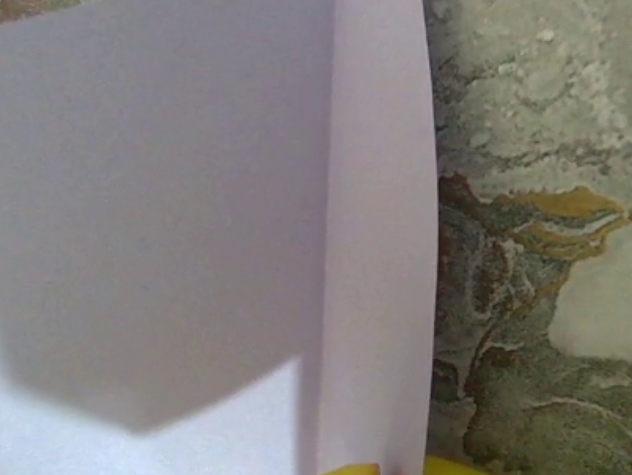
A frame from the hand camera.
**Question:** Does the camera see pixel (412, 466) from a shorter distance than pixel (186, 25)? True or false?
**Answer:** true

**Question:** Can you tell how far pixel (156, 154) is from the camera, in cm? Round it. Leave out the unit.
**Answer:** 11

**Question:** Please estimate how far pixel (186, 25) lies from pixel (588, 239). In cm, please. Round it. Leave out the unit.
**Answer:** 7

